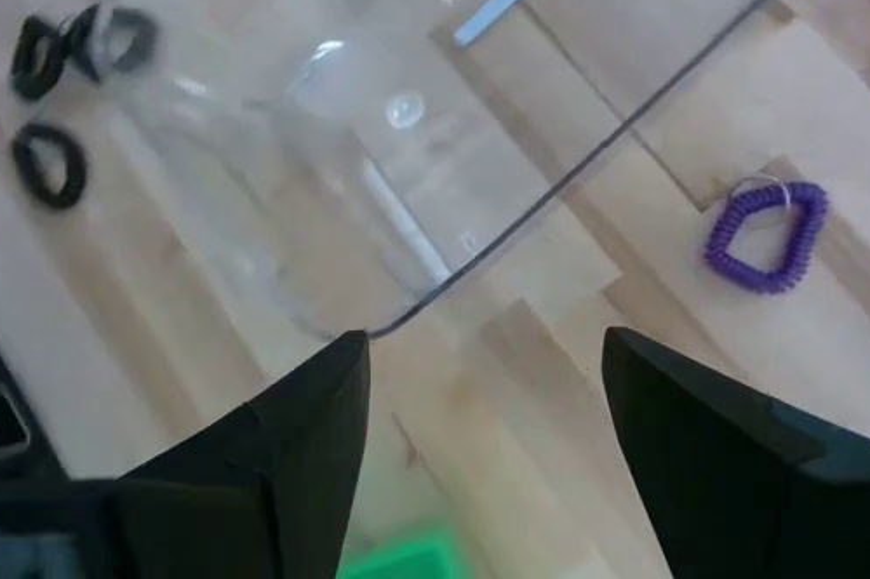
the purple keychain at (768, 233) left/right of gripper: right
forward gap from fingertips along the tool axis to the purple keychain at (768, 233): 0.143 m
